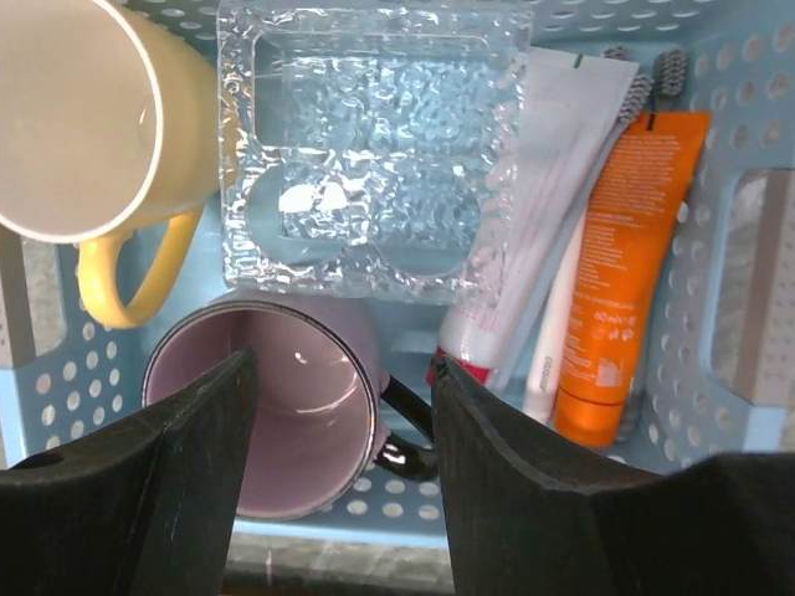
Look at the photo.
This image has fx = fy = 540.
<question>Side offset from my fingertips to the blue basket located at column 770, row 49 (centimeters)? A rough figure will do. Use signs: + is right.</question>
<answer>14</answer>
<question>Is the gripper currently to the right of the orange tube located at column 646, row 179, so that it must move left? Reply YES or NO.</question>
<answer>NO</answer>
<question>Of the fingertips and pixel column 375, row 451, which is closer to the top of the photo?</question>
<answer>the fingertips</answer>
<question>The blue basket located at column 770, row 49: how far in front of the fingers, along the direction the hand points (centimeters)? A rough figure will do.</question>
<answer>9</answer>
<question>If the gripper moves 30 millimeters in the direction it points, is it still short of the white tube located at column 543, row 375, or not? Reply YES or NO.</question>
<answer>YES</answer>
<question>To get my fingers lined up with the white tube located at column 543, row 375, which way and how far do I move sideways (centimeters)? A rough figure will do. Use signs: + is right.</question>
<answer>9</answer>
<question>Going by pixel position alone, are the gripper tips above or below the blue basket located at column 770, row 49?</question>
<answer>below</answer>
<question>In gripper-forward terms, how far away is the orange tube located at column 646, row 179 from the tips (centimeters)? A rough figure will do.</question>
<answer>10</answer>
